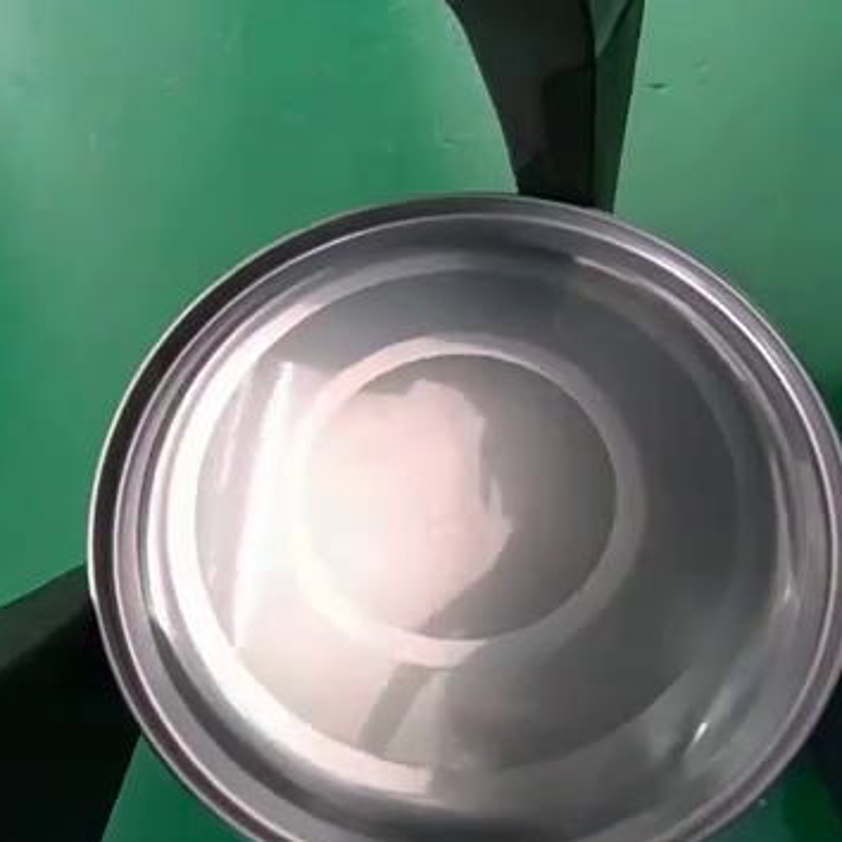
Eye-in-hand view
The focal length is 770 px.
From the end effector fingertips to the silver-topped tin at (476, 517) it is 2 cm.
